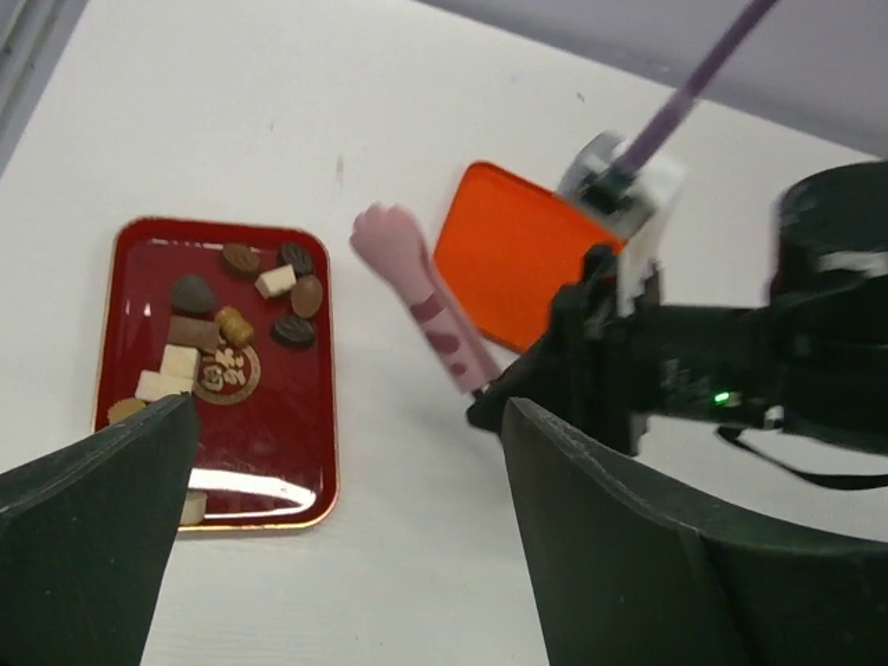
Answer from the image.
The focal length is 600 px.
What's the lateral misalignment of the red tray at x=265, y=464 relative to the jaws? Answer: left 73 millimetres
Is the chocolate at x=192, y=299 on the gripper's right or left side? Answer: left
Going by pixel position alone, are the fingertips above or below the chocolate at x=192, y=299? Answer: below
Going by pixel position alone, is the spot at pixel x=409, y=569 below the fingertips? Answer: yes
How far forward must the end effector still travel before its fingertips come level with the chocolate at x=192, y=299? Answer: 225 millimetres
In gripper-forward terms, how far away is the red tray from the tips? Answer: 123 millimetres
